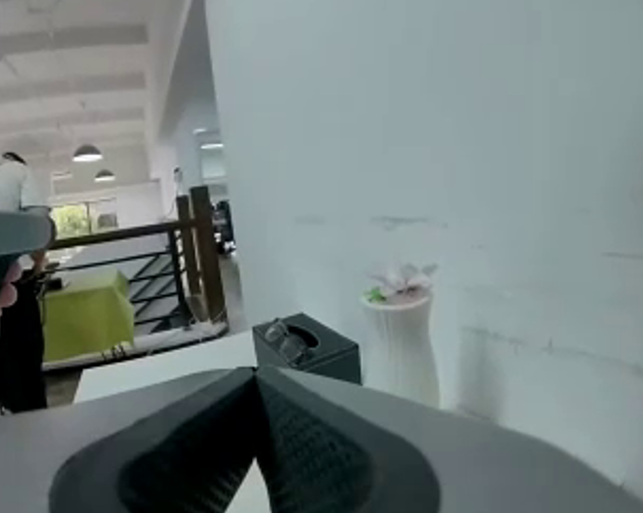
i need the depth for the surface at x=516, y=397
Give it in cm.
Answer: 40.0 centimeters.
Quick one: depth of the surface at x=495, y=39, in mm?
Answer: The camera is 319 millimeters from the surface at x=495, y=39.
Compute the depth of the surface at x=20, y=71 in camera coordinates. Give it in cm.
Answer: The camera is 280.0 centimeters from the surface at x=20, y=71.
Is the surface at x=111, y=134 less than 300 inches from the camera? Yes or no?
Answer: Yes.
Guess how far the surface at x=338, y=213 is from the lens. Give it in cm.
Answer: Estimated at 68.5 centimeters.
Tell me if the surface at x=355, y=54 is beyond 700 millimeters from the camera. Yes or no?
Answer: No.
